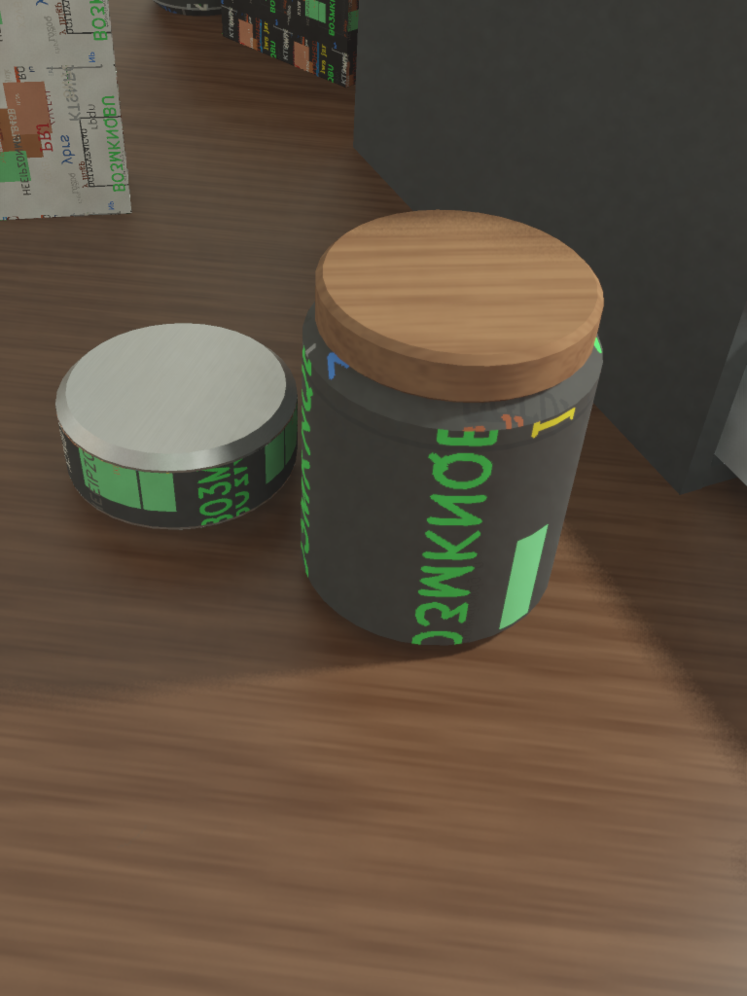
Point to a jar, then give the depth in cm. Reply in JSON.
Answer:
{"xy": [443, 420], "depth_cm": 26.5}

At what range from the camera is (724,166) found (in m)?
0.328

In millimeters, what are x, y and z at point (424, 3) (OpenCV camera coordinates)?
(24, -230, 481)

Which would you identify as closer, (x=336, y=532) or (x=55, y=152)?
(x=336, y=532)

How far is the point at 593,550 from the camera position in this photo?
1.202ft

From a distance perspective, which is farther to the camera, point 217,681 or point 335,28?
point 335,28

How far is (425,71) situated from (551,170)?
0.382ft

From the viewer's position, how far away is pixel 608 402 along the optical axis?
42.0 cm

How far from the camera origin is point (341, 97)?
2.139ft

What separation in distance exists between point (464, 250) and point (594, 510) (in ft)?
0.423

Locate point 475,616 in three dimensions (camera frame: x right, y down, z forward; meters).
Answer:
(0.031, 0.036, 0.316)

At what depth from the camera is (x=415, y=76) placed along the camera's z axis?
1.662ft

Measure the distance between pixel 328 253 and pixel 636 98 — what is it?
0.474 ft

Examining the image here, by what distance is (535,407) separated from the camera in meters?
0.269

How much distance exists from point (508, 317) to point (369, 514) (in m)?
0.068

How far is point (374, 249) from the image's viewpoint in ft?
0.954

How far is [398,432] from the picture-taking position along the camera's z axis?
26.9 centimetres
